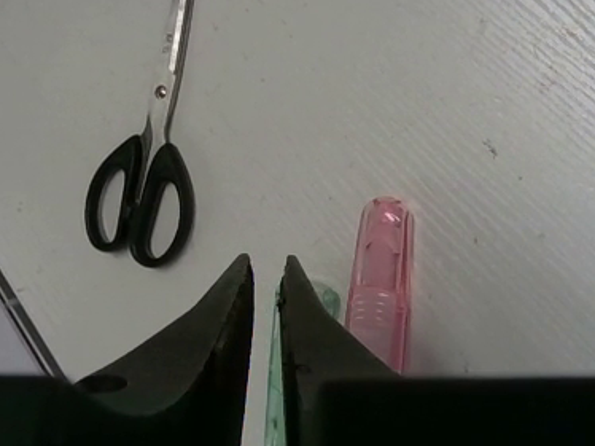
**how far away is the spot at 274,163 from the camera in this shot
Report lengths in centimetres. Use a full sentence.**
The camera sees the spot at 274,163 at a depth of 28.8 centimeters.

**what is distance of the spot at 161,298 to the camera
Report lengths in centimetres. Use a full sentence.**
The photo places the spot at 161,298 at a depth of 31.7 centimeters.

**What's the z-distance of the spot at 107,438 from the camera (centimetres)? Use a full sentence.**
The range from the camera to the spot at 107,438 is 4.5 centimeters.

**The spot at 416,153: less than 60 centimeters from camera? (Y/N)**
Y

**Can you tell if the spot at 505,190 is more than 56 centimeters away from the camera? (Y/N)**
N

**The spot at 306,363 and the spot at 161,298: distance (centimetres)? Use a full sentence.**
The actual distance between the spot at 306,363 and the spot at 161,298 is close to 24.2 centimeters.

**What's the depth to the spot at 306,363 (centimetres)? Use a full sentence.**
The spot at 306,363 has a depth from the camera of 8.6 centimeters.

